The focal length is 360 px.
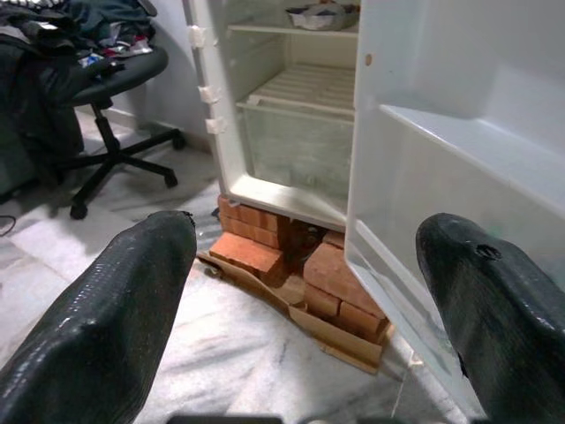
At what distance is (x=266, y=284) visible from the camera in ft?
3.384

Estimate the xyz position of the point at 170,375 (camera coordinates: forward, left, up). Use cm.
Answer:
(86.7, 28.2, -40.1)

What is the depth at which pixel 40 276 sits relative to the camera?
1131 millimetres

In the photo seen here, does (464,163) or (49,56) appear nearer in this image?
(464,163)

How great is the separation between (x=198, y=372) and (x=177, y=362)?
0.202 feet

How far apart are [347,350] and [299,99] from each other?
2.035 ft

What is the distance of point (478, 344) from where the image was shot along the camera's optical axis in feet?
0.237

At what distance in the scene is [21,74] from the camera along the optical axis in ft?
3.254

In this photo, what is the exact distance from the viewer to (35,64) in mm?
1012

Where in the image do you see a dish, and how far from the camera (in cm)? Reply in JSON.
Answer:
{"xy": [322, 13], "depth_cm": 69.0}

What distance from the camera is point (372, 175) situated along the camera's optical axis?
0.579 metres

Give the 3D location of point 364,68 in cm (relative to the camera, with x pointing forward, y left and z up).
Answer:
(48.6, -10.6, 19.5)

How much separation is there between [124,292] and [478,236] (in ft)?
0.244

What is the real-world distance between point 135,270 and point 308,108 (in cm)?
81.2

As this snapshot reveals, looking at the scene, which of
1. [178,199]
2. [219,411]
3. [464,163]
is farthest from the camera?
[178,199]

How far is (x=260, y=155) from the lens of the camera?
0.987 meters

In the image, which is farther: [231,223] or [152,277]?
[231,223]

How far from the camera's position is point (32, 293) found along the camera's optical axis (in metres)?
1.080
